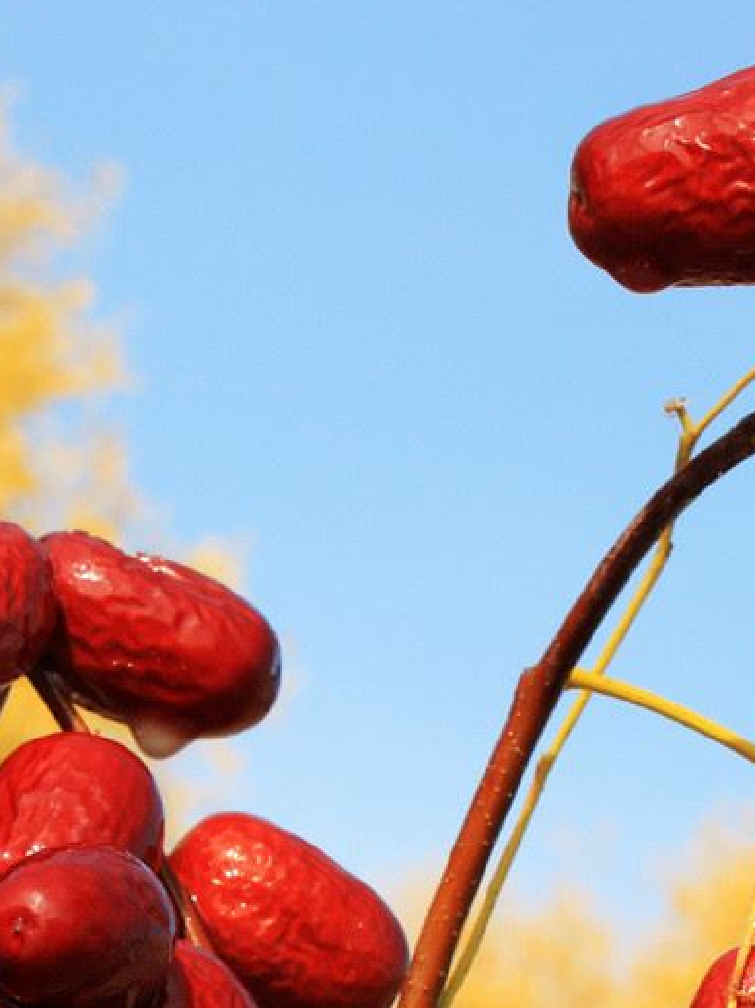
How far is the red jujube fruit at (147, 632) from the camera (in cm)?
61.0
